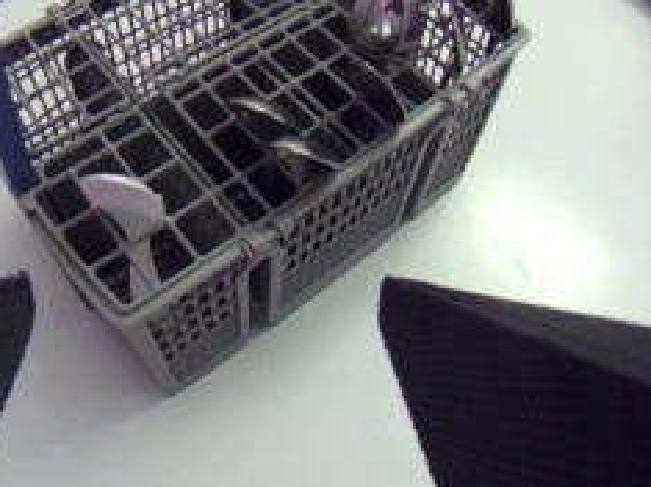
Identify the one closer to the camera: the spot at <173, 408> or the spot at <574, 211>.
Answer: spot at <173, 408>
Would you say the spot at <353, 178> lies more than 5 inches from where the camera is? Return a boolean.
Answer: True
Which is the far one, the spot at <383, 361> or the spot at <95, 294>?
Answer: spot at <383, 361>
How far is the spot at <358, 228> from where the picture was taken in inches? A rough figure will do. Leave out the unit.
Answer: 12
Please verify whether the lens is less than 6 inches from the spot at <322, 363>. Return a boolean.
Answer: False
